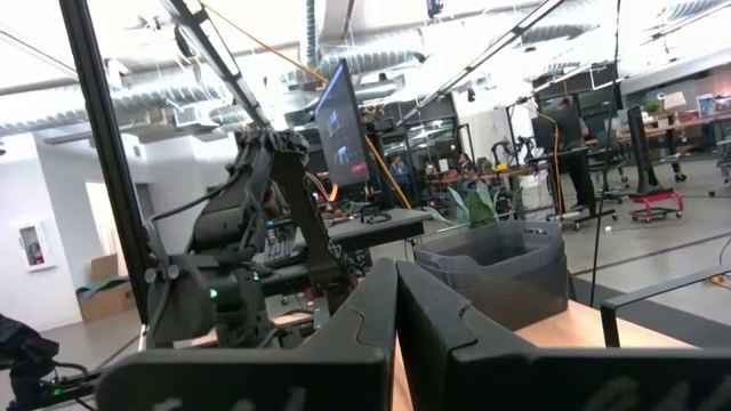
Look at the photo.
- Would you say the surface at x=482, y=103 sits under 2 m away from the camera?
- nope
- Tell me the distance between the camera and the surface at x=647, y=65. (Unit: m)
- 4.68 m
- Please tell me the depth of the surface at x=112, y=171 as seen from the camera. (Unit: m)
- 0.71 m
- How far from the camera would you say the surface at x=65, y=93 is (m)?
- 3.70 m
